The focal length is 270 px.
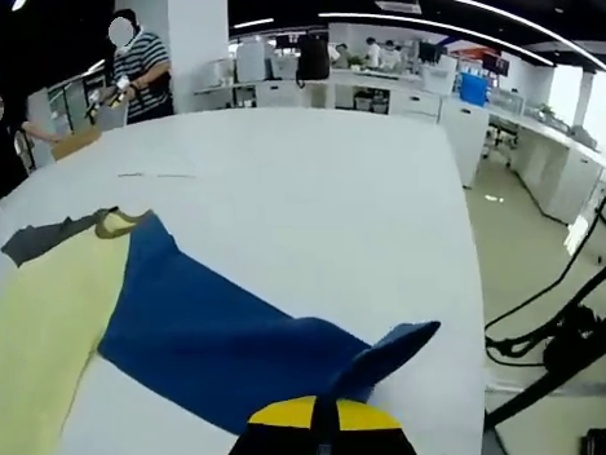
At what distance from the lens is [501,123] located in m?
2.582

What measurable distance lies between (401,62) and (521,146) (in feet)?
11.114

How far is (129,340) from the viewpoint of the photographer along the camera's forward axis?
191mm

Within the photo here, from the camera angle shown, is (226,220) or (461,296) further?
(226,220)

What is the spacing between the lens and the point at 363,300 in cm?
22.9

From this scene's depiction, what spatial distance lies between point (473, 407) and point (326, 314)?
14.3 cm

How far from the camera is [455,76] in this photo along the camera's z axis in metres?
1.721

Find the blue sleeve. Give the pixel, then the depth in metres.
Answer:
[219, 323], 0.210 metres

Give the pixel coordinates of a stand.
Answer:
(593, 323)

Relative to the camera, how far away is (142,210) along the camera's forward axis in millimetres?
390

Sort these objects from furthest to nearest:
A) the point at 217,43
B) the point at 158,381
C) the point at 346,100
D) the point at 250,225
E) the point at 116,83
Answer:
the point at 346,100 → the point at 217,43 → the point at 116,83 → the point at 250,225 → the point at 158,381

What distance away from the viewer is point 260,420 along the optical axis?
0.247 feet

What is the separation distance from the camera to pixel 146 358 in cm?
18.0

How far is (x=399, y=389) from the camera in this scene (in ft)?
0.524

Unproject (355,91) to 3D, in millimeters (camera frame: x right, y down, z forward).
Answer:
(891, -2459, 4396)

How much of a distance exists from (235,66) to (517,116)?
263.2 cm

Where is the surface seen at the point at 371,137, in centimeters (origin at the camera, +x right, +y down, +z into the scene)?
(15.7, -21.5, 60.9)

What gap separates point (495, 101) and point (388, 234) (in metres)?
3.814

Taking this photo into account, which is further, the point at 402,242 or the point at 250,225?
the point at 250,225
